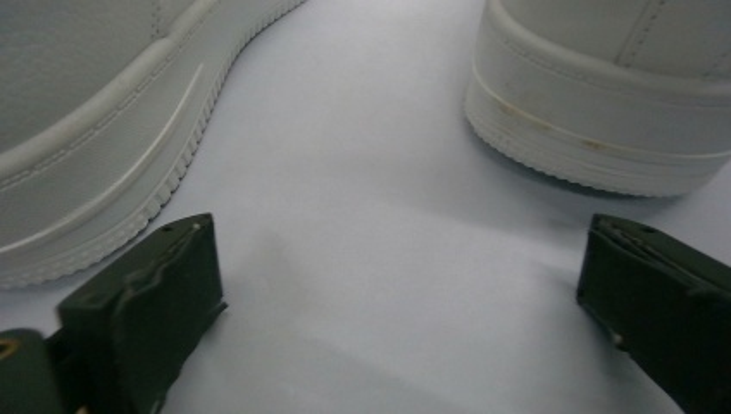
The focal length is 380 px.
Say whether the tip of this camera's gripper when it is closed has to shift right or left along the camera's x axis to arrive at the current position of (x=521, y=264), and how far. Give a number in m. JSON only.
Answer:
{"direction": "right", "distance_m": 0.046}

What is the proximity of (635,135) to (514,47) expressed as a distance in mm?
48

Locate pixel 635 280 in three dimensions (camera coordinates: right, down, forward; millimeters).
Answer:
(55, 15, 76)

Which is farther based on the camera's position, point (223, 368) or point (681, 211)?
point (681, 211)

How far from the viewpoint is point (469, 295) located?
0.409 feet

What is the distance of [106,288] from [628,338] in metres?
0.102

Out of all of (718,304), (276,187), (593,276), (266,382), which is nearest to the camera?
(718,304)

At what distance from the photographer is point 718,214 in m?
0.143

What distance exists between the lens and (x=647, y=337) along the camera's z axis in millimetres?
74

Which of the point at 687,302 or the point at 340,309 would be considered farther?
the point at 340,309

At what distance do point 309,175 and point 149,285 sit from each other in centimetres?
9.6

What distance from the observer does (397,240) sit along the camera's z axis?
0.452 ft

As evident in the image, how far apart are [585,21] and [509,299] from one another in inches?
3.40

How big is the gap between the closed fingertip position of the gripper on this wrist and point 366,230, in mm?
29

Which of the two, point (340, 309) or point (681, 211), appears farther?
point (681, 211)

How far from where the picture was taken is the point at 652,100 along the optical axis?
109 millimetres

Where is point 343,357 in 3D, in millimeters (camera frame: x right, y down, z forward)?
(-6, 46, 113)

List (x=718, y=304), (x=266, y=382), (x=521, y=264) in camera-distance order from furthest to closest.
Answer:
(x=521, y=264)
(x=266, y=382)
(x=718, y=304)

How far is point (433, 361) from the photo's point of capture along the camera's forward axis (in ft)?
0.368

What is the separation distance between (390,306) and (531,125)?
0.267ft

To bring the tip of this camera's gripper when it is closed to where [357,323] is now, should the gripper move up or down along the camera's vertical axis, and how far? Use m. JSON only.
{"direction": "down", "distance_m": 0.031}

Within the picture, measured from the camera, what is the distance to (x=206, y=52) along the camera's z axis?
0.167 metres

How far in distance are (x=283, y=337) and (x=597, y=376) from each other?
95 millimetres

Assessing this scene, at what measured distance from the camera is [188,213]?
0.147 metres

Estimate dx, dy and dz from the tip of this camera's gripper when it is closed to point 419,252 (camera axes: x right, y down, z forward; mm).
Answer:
(11, 10, 22)

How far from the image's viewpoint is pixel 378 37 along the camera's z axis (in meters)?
0.216

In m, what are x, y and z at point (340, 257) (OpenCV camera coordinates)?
(-0.009, 0.018, 0.133)
